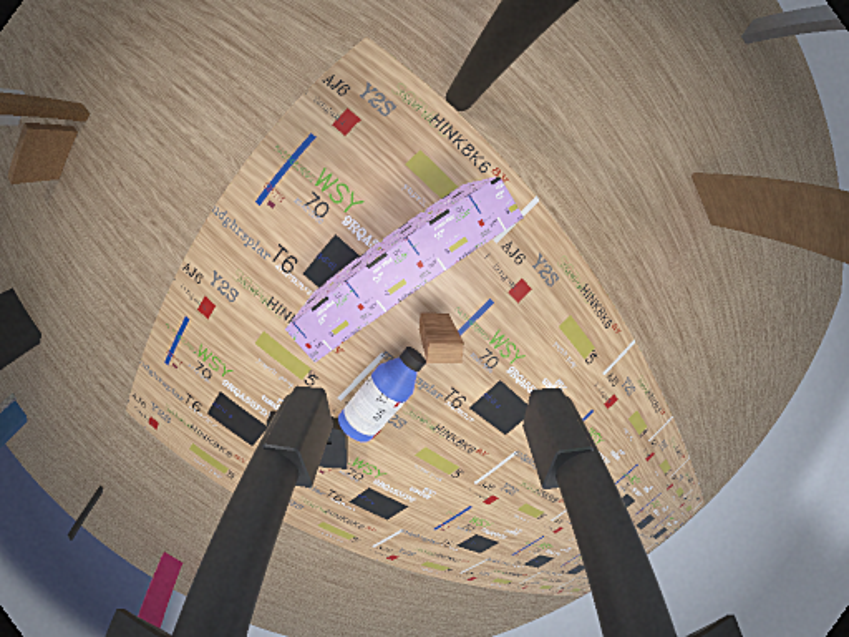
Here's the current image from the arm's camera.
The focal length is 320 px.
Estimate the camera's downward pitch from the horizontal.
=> 69°
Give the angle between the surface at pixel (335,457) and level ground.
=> 0°
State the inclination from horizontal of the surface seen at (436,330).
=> 90°
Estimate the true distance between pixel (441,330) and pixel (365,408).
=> 13.4 cm
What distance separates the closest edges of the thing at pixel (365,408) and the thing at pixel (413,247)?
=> 7.6 cm
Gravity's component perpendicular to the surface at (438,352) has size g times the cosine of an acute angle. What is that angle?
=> 1°
